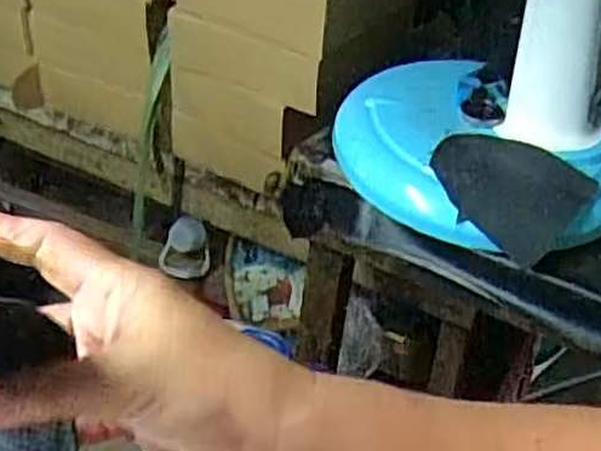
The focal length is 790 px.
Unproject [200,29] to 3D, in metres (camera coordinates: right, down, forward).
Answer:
(-0.118, -0.235, 0.963)

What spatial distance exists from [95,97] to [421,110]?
0.575 meters

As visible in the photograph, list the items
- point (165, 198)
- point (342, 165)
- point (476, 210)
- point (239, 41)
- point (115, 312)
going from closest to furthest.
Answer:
point (115, 312), point (476, 210), point (342, 165), point (239, 41), point (165, 198)

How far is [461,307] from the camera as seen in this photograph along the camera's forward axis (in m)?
0.971

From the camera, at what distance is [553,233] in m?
0.689

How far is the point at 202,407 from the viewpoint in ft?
0.960

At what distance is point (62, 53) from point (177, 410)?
3.134 feet

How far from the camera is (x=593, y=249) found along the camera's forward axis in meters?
0.687

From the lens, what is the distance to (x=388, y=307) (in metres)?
1.121

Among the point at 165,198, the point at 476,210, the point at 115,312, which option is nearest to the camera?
the point at 115,312

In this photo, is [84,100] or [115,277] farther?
[84,100]

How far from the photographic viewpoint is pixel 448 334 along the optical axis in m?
0.996

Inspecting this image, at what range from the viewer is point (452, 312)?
976 mm

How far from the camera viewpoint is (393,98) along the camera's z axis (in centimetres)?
75.7

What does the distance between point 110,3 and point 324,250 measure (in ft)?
1.597

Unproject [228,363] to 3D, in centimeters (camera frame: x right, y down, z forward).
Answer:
(-2.7, 5.2, 30.1)

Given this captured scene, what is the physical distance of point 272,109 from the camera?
37.67 inches

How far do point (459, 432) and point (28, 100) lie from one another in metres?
1.064

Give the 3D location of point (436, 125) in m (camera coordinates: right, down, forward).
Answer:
(0.129, -0.094, 0.741)

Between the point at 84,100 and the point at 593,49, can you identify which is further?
the point at 84,100

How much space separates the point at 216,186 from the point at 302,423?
0.805m

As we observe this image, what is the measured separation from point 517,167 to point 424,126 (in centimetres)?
9.5
